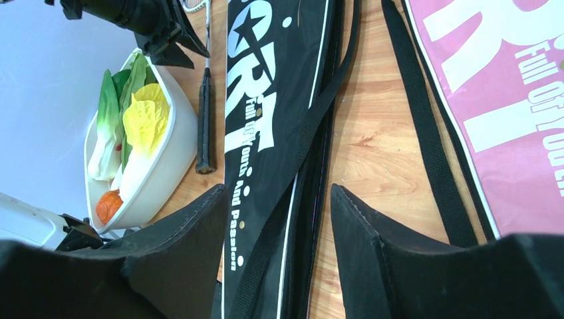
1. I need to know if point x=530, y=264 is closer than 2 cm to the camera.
No.
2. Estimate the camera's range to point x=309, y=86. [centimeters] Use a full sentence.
From the viewpoint of this photo, point x=309, y=86 is 33.1 cm away.
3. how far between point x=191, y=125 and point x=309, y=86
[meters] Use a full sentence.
A straight line from point x=191, y=125 to point x=309, y=86 would be 0.215 m long.
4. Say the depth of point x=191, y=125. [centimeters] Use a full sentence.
From the viewpoint of this photo, point x=191, y=125 is 45.2 cm away.
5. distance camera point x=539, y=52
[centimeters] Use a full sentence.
Point x=539, y=52 appears at a camera distance of 20.3 cm.
